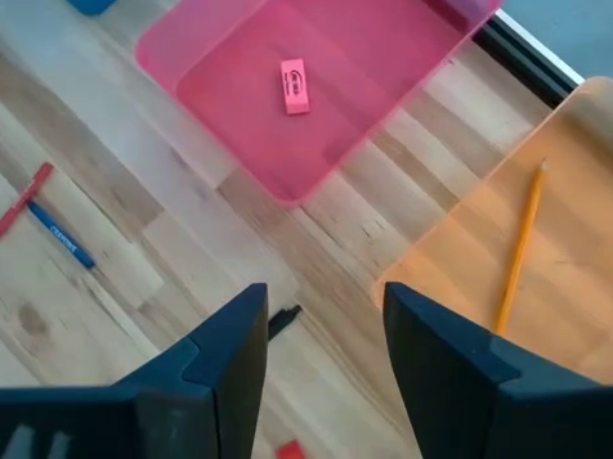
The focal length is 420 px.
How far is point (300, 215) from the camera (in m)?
0.377
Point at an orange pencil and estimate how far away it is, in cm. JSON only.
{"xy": [528, 221], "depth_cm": 36.5}
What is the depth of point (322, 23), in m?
0.401
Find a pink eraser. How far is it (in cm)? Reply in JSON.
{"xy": [296, 97], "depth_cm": 38.3}
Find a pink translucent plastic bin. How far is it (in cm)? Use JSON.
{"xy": [374, 41], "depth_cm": 39.7}
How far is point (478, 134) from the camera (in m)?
0.383
